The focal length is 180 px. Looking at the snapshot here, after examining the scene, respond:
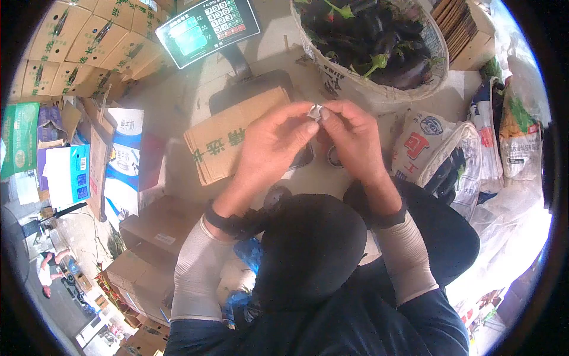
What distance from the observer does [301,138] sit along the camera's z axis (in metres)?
0.220

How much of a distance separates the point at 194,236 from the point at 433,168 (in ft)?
2.234

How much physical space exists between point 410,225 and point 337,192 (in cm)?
45.5

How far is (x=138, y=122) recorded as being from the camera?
1.473 feet

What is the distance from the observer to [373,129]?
0.688ft

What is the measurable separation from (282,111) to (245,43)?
62.5 cm

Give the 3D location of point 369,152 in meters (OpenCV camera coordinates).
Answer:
(0.114, -0.019, 0.209)

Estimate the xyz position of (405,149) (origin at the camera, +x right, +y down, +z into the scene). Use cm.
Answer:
(44.5, -6.4, 52.4)

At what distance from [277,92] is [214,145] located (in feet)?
0.622

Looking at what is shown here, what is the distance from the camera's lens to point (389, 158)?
63.1cm

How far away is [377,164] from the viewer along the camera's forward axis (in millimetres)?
216

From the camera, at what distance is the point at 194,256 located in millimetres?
254

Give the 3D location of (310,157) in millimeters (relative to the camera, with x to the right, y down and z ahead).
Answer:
(108, -33, 596)

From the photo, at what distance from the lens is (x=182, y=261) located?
257mm

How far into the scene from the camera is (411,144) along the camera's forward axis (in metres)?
0.504

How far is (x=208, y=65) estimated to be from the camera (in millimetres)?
658

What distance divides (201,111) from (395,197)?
736mm

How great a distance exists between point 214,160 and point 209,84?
43.9 cm
